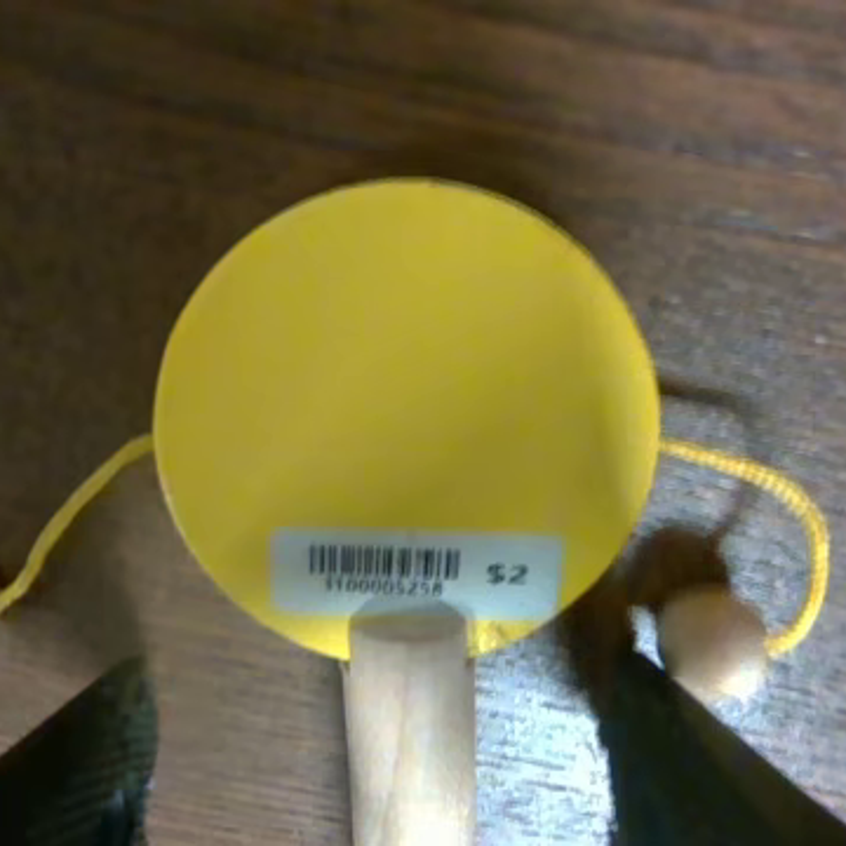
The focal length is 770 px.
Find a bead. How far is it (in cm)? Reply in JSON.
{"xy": [710, 630], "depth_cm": 9.0}
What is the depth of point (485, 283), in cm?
7.1
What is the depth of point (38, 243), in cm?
8.0
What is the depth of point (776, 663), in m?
0.10
